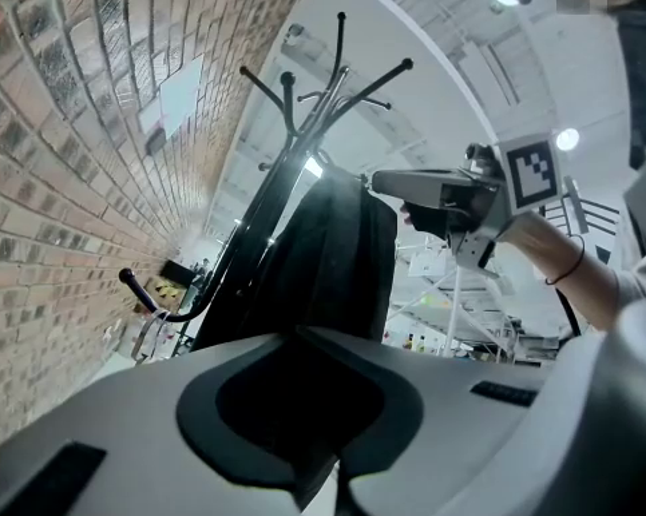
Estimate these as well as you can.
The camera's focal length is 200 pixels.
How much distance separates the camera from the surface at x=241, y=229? 25.6 centimeters.
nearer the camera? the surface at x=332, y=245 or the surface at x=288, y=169 The surface at x=332, y=245.
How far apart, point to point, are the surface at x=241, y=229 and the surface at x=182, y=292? 242.3 centimeters.
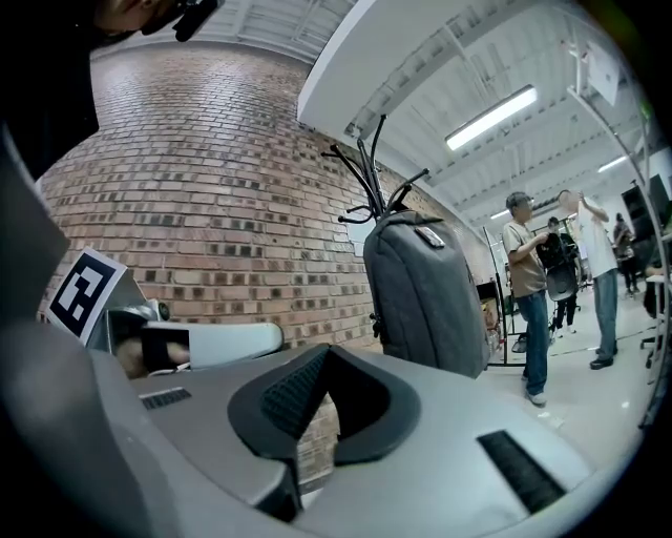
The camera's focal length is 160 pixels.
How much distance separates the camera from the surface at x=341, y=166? 109.6 centimeters.
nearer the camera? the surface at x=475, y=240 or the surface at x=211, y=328 The surface at x=211, y=328.
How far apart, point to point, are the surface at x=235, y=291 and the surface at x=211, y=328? 58.2 centimeters.
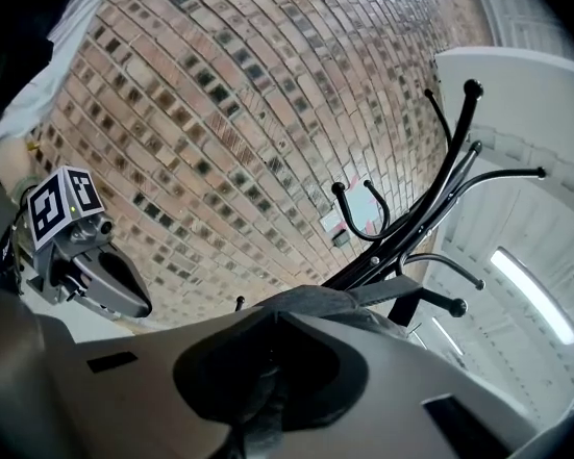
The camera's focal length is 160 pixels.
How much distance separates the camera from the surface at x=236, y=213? 55.8 centimeters.
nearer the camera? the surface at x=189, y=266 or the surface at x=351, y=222 The surface at x=351, y=222.
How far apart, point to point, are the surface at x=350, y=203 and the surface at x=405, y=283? 60.2 centimeters.
